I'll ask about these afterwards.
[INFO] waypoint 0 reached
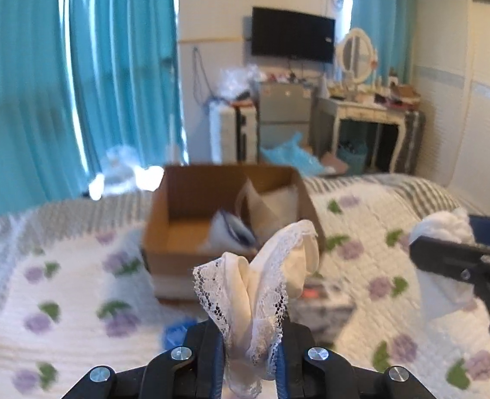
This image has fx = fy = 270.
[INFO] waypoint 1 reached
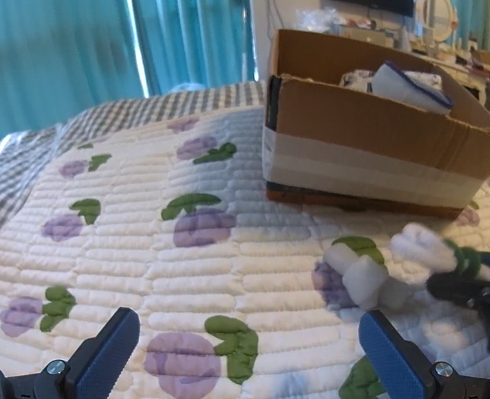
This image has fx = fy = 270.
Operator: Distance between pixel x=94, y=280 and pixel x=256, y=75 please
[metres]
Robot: Approx. 2.11 metres
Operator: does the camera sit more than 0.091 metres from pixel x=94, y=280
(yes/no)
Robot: Yes
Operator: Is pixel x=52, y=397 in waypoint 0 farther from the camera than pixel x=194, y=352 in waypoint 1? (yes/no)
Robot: Yes
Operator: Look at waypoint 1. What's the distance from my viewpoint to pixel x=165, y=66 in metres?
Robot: Approx. 1.90 metres
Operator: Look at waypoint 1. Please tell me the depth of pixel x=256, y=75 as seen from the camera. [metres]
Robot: Approx. 1.98 metres
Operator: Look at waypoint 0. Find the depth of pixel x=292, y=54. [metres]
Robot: Approx. 1.94 metres
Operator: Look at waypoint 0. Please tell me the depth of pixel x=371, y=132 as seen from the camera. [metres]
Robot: Approx. 2.34 metres
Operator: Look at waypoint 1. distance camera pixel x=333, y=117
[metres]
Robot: Approx. 0.16 metres
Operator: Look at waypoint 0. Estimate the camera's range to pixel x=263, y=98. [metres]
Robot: Approx. 1.77 metres
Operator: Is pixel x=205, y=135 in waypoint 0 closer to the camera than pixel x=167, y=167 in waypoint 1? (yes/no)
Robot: No
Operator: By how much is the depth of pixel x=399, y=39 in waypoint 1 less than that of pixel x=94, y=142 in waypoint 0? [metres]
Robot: 0.41 metres
